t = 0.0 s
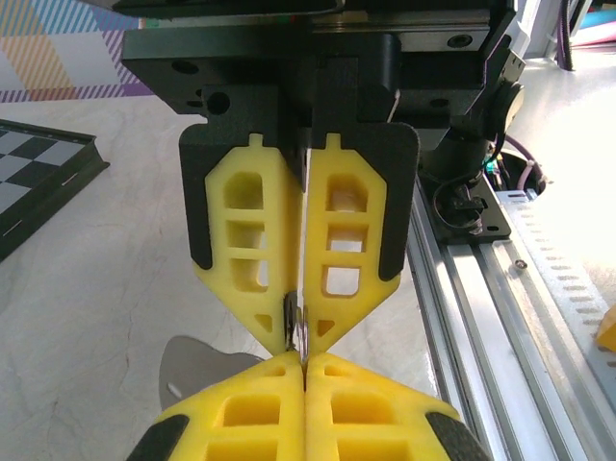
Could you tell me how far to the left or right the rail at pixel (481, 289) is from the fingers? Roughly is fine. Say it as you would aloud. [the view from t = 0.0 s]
Right: fifteen centimetres.
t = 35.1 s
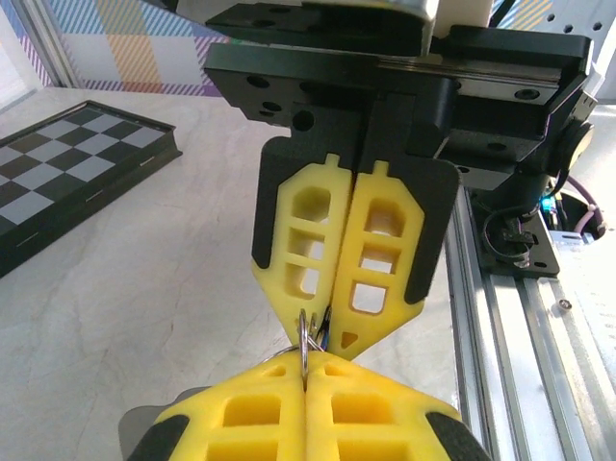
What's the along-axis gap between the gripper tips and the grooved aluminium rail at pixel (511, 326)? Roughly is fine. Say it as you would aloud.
Eighteen centimetres.
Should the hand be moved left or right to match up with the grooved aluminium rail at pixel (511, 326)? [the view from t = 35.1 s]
Right.
